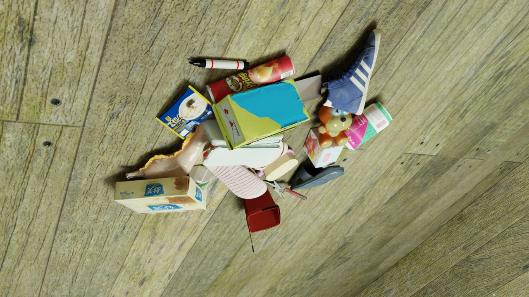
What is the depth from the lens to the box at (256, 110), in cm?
92.8
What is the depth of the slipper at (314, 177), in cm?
134.0
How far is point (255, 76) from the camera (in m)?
0.898
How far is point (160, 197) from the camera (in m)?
1.021
